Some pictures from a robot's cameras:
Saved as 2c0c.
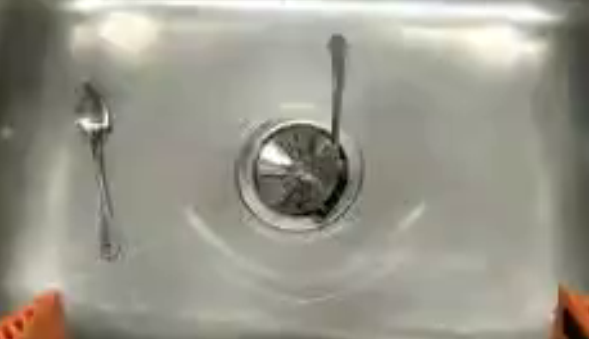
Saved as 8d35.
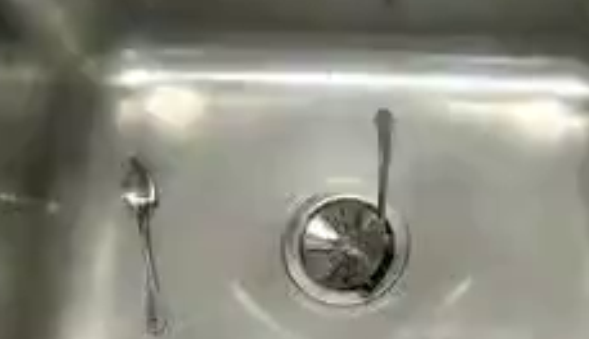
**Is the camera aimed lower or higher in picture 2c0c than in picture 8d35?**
lower

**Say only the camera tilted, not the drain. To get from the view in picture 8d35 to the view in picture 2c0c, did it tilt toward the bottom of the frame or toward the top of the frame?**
toward the bottom of the frame

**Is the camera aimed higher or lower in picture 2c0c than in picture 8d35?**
lower

